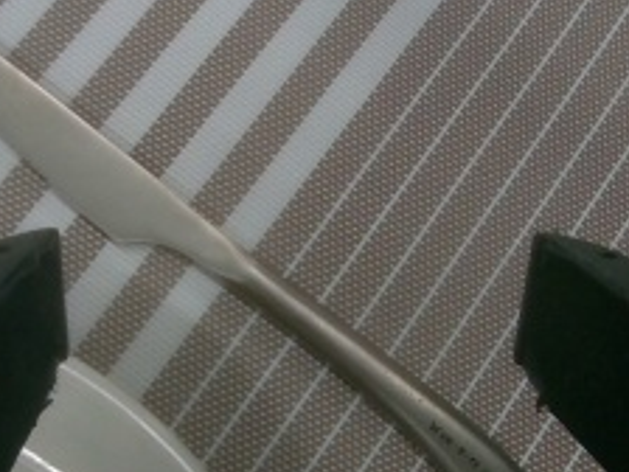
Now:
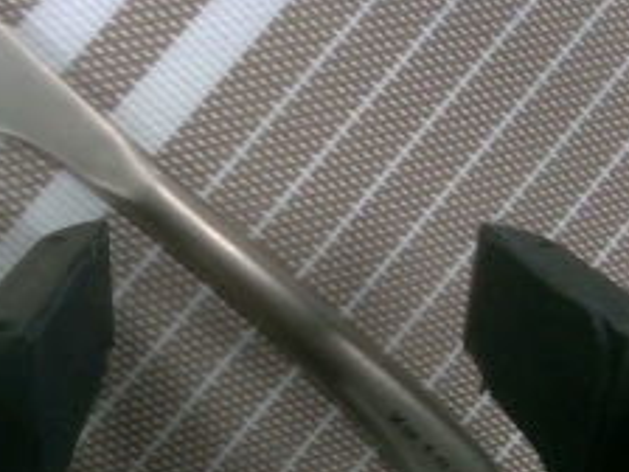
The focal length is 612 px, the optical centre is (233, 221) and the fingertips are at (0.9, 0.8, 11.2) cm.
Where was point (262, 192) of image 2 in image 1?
[323, 272]
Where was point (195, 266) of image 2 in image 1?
[282, 326]
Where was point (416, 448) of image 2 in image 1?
[453, 450]
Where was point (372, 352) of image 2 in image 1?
[411, 381]
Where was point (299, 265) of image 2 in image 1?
[353, 321]
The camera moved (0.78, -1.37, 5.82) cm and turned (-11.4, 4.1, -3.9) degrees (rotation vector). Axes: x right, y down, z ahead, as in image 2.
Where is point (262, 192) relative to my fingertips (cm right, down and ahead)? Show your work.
In image 1: (323, 272)
Lens distortion: small
With the camera's turn undone = (323, 272) rotated by (11.4, -4.1, 3.9) degrees = (279, 154)
Shift in y = 154 − 192 = -38 px
Pixels from centre = 154 − 221 = -67 px
Depth = (focal length × move down − pixels from centre × move ahead) / shift = (612 × (-1.37) − (-67) × 5.82) / (-38) = (-838.44 − (-389.94)) / (-38) = -448.5 / (-38) = 11.8 cm
Right of the camera = (x − centre x) × depth / focal length = (262 − 233) × 11.8 / 612 = 0.6 cm
Down from the camera = (y − centre y) × depth / focal length = (192 − 221) × 11.8 / 612 = -0.6 cm
From the fingertips = (right, down, depth) − fingertips = (0.6, -0.6, 11.8) − (0.9, 0.8, 11.2) = (-0.3, -1.4, 0.6) cm
Between the fingers? maybe
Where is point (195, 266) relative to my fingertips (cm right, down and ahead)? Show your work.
In image 1: (282, 326)
Lens distortion: small
With the camera's turn undone = (282, 326) rotated by (11.4, -4.1, 3.9) degrees = (235, 205)
Shift in y = 205 − 266 = -61 px
Pixels from centre = 205 − 221 = -16 px
Depth = (focal length × move down − pixels from centre × move ahead) / shift = (612 × (-1.37) − (-16) × 5.82) / (-61) = (-838.44 − (-93.12)) / (-61) = -745.32 / (-61) = 12.2 cm
Right of the camera = (x − centre x) × depth / focal length = (195 − 233) × 12.2 / 612 = -0.8 cm
Down from the camera = (y − centre y) × depth / focal length = (266 − 221) × 12.2 / 612 = 0.9 cm
From the fingertips = (right, down, depth) − fingertips = (-0.8, 0.9, 12.2) − (0.9, 0.8, 11.2) = (-1.7, 0.1, 1.0) cm
Between the fingers? maybe
